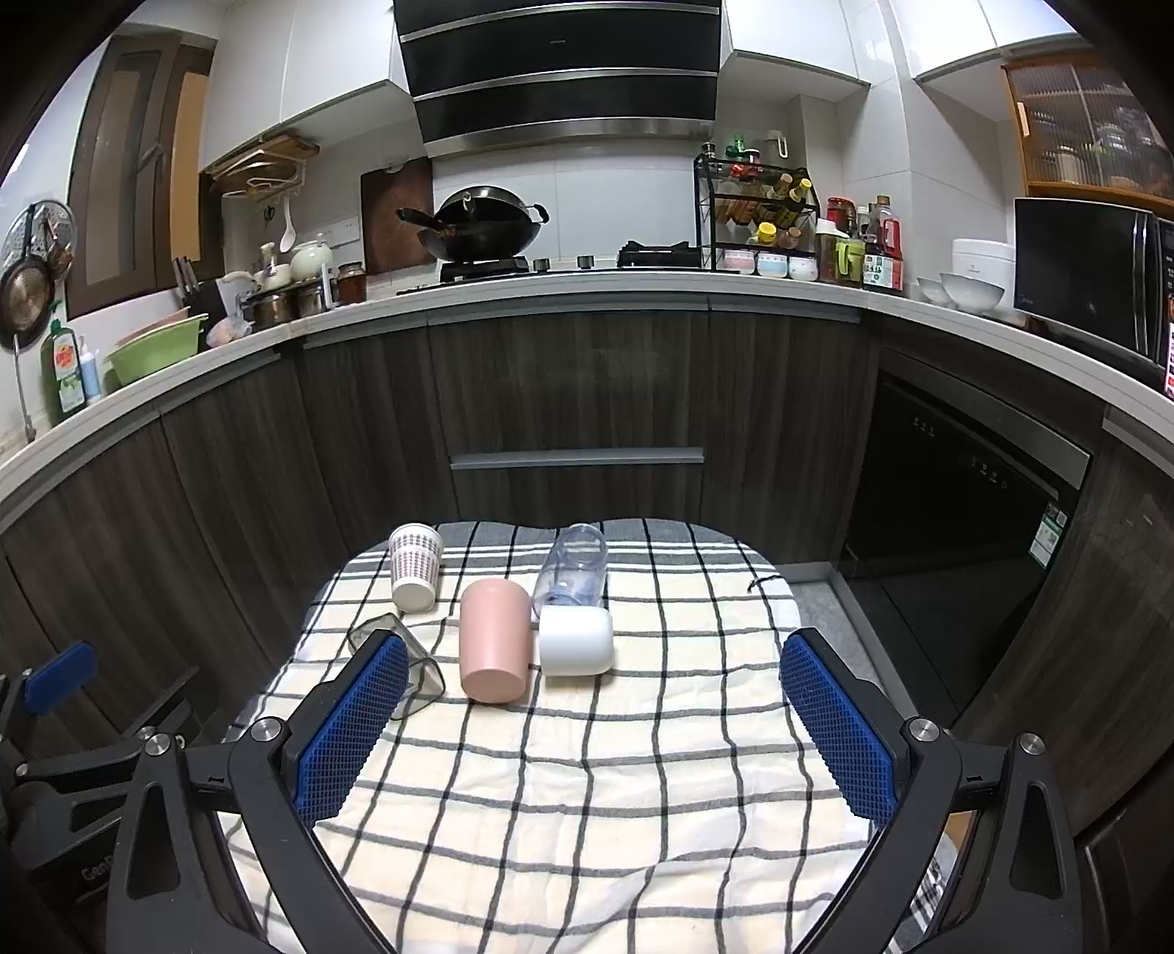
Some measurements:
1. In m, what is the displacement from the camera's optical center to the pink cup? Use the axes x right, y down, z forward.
-0.091, 0.095, 0.407
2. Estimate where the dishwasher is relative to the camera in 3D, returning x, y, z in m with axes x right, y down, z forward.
0.622, -0.022, 0.560
